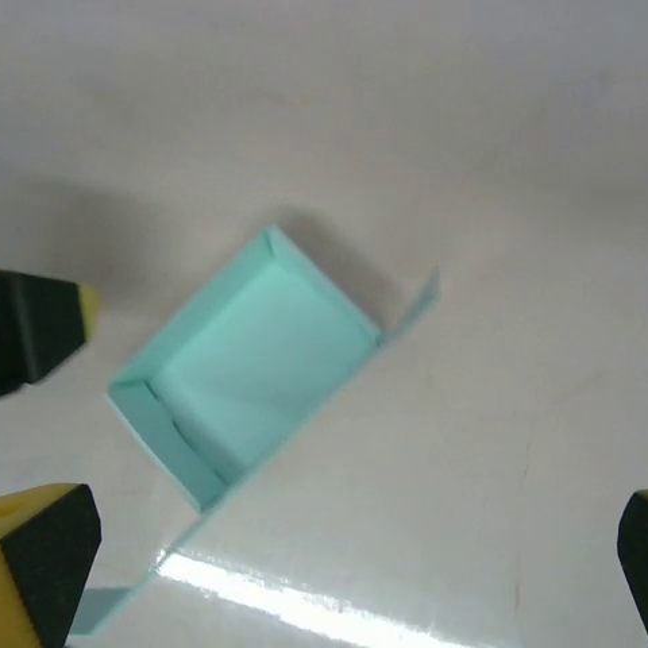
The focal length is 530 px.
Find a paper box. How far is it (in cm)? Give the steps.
Location: (247, 357)
Edges: (187, 305), (300, 423)
Apparent size = √((300 − 187)² + (423 − 305)²) = 163 px
Real size ≈ 11.1 cm
Distance = focal length × real size ÷ apparent size = 530 × 11.1 ÷ 163 = 36.1 cm
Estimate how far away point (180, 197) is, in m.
0.394
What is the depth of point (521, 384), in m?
0.346
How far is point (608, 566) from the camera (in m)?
0.324
